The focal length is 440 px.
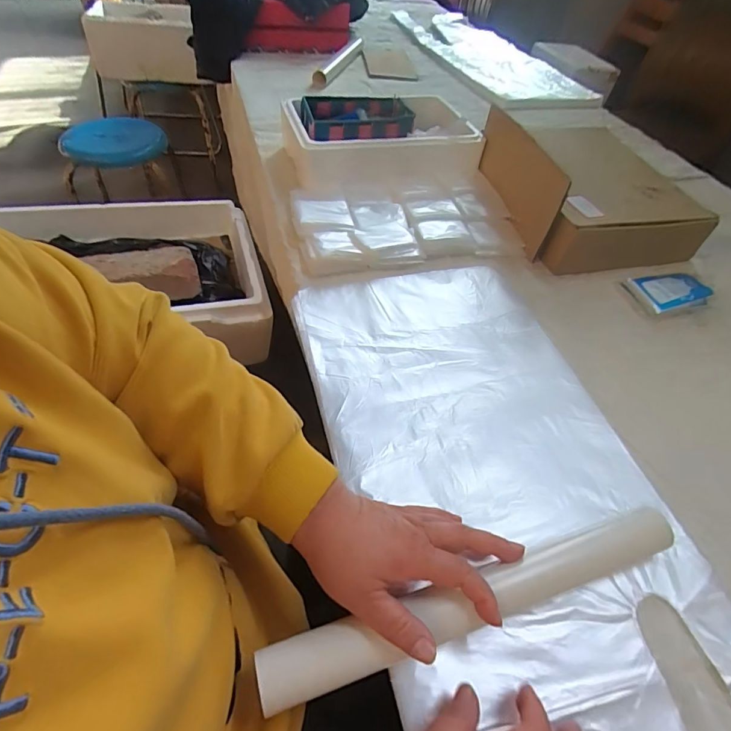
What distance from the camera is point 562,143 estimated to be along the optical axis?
2.665ft

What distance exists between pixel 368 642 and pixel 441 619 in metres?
0.060

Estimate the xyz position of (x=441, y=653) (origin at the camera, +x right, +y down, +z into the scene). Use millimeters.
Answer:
(59, 222, 341)

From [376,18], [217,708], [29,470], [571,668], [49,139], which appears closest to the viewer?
[29,470]

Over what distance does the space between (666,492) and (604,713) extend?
0.224m

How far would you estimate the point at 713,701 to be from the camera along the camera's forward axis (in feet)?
1.101

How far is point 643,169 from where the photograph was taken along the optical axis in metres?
0.713

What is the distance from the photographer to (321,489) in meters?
0.331

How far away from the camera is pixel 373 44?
1.433 meters

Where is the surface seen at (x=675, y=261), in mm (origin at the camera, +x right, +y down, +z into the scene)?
(481, -161, 686)

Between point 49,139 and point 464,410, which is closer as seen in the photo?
point 464,410

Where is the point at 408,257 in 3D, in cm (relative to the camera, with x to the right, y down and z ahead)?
(6.2, -15.6, 63.5)

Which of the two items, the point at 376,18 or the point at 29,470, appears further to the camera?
the point at 376,18

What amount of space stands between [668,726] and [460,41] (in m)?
1.662

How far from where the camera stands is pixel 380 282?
0.619 m

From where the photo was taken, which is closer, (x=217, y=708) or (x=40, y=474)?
(x=40, y=474)

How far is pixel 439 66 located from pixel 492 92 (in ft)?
0.640

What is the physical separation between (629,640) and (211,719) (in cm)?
31.6

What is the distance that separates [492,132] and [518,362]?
0.420m

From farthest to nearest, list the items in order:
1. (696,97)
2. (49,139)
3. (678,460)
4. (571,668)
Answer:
(49,139) > (696,97) > (678,460) > (571,668)

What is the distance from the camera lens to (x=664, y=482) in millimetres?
460

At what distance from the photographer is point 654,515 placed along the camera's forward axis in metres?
0.391

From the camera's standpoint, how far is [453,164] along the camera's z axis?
762 mm
